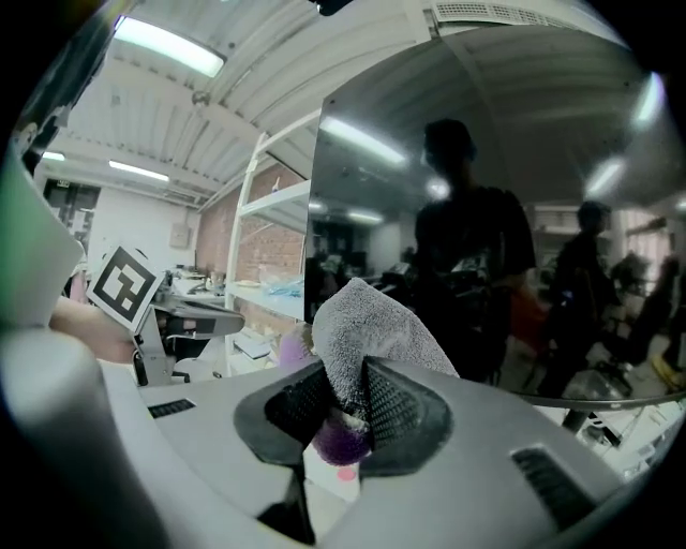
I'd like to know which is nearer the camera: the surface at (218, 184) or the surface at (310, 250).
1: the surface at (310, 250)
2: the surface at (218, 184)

1

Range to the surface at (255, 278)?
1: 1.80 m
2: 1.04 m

1

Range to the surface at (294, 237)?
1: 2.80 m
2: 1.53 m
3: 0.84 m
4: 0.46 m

2

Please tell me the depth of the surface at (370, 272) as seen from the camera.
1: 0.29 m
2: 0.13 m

1

